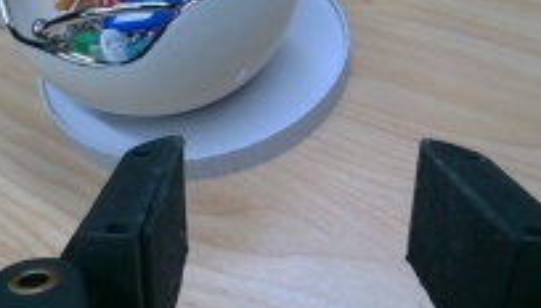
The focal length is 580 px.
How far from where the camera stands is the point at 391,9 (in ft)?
1.11

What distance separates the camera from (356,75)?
1.004ft

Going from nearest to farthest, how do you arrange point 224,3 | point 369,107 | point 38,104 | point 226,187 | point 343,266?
point 224,3
point 343,266
point 226,187
point 369,107
point 38,104

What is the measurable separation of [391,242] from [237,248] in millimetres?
64

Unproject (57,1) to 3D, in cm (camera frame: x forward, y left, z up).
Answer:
(27.6, 10.3, 7.4)

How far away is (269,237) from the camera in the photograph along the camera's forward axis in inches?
9.73

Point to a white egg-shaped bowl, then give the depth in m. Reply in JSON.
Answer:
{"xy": [149, 6], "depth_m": 0.253}

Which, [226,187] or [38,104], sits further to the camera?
[38,104]

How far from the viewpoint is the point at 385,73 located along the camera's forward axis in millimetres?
307

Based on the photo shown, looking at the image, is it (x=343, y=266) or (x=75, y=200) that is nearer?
(x=343, y=266)

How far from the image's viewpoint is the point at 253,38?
0.23 m

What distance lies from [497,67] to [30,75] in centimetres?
25.6

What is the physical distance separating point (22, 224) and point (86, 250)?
0.21m

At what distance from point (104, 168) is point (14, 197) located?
45 mm

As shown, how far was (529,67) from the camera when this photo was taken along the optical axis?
30.1cm

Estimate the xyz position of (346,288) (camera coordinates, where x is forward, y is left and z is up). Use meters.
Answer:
(0.230, -0.030, -0.053)

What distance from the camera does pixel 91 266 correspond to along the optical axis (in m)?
0.07

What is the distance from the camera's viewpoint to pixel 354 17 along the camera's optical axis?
13.31 inches
